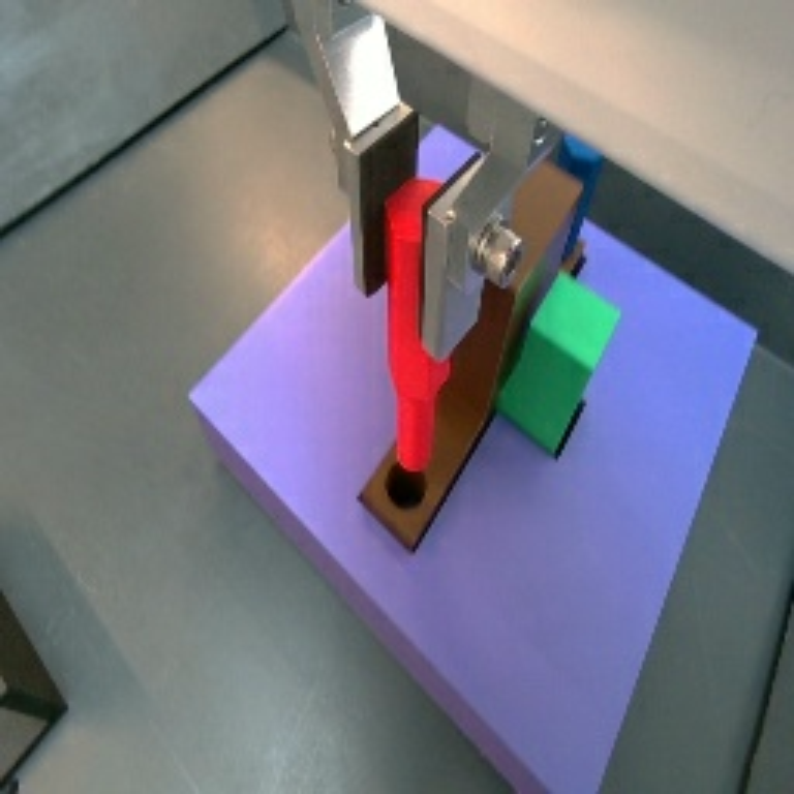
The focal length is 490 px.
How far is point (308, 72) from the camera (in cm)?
46.8
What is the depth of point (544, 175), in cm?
20.8
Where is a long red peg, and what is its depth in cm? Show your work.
Pixel: (417, 376)
Edges: (409, 184), (424, 469)
Size in the image = sqrt((424 - 409)^2 + (469 - 184)^2) = 285 px
True size: about 10.3 cm
Distance from the camera = focal length * true size / size in the image = 490 * 10.3 / 285 = 17.7 cm
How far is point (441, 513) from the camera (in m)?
0.230
